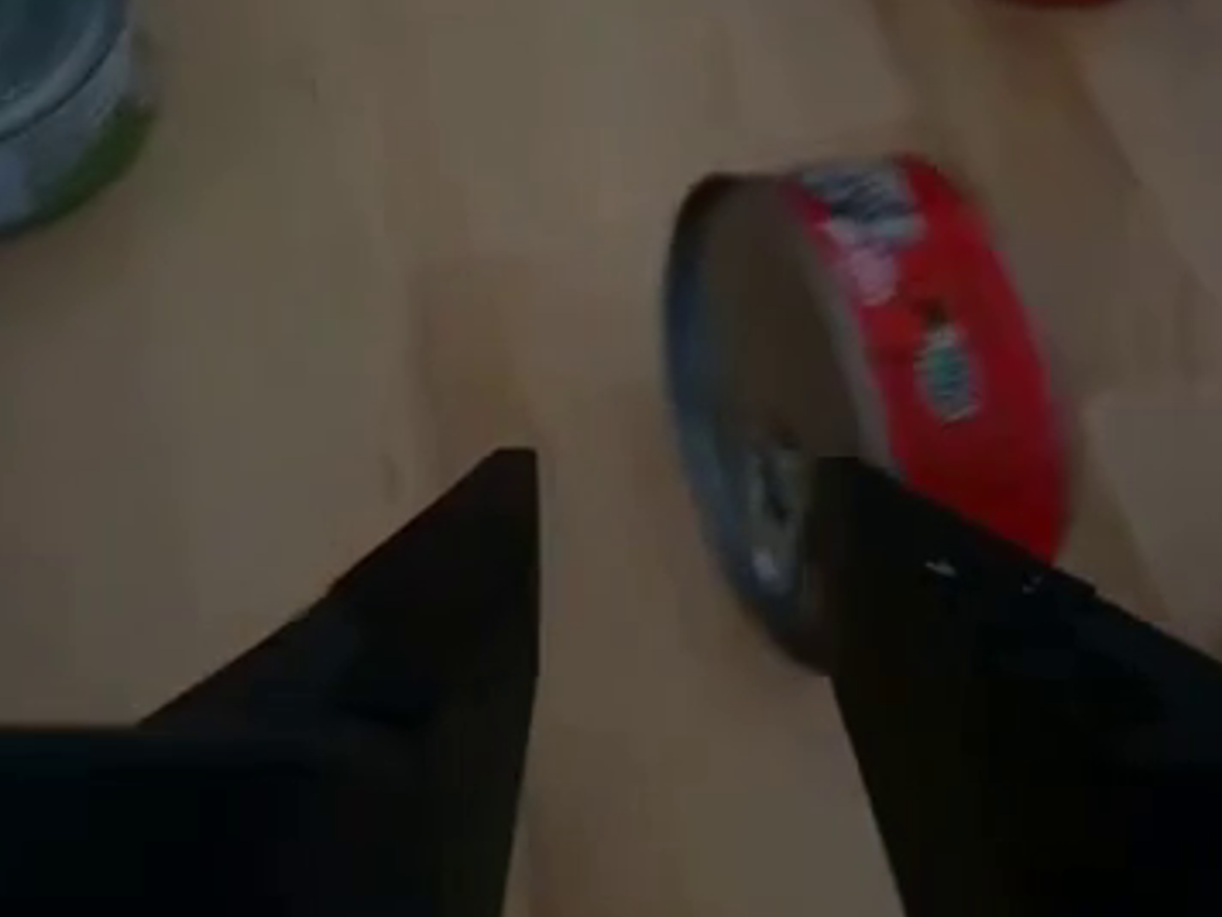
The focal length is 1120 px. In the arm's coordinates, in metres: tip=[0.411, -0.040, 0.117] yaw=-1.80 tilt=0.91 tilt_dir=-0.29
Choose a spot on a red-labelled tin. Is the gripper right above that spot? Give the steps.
Red-labelled tin: at (894, 376)
Spot straight below the gripper: (605, 740)
Error right in the image ≈ 0.034 m
Error up in the image ≈ 0.032 m
Image right, in the arm's axes = (cos(yaw), sin(yaw)) = (cos(-1.80), sin(-1.80)) = (-0.227, -0.974)
Image up, in the arm's axes = (-sin(yaw), cos(yaw)) = (0.974, -0.227)
Move = error right × image right + error up × image up = 0.034 × (-0.227, -0.974) + 0.032 × (0.974, -0.227) = (0.023, -0.040) m
New position = tip + move = (0.411, -0.040) + (0.023, -0.040) = (0.434, -0.080) m
Length of the move = √(0.023² + (-0.040)²) = 0.046 m
Lined up (within 0.02 m)? 0.046 ≥ 0.02, so no
